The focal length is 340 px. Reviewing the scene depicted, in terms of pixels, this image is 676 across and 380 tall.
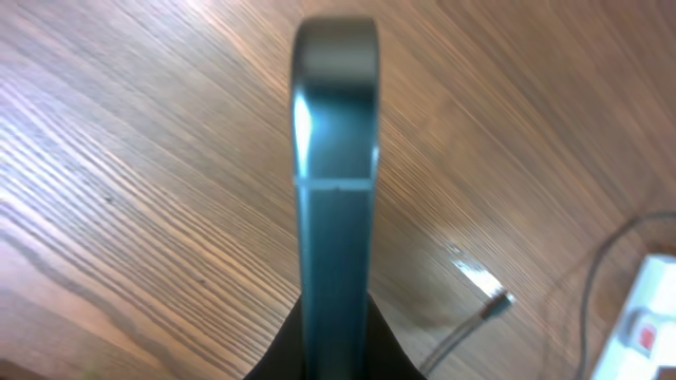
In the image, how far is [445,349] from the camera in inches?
14.61

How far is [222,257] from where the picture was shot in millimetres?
306

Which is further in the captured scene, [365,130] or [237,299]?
[237,299]

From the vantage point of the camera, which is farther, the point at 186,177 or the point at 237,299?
the point at 237,299

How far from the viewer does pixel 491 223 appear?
340mm

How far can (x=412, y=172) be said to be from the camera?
31.3 cm

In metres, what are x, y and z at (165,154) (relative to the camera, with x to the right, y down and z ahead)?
(-0.141, -0.030, 0.277)

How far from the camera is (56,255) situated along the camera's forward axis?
284 millimetres

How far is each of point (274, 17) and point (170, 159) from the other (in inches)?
5.53

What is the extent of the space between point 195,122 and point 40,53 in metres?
0.115

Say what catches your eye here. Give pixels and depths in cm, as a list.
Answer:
- phone [335,181]: 4.3 cm
- plug [494,307]: 36.7 cm
- socket [646,322]: 36.3 cm

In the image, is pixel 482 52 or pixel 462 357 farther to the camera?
pixel 462 357

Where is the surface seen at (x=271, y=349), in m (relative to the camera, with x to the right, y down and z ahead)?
(-0.012, 0.030, 0.063)

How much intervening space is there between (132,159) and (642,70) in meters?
0.467

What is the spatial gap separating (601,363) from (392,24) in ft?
1.513

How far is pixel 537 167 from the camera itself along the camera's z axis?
0.332 meters

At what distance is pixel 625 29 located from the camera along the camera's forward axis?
310 millimetres

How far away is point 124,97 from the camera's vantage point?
26.2 cm
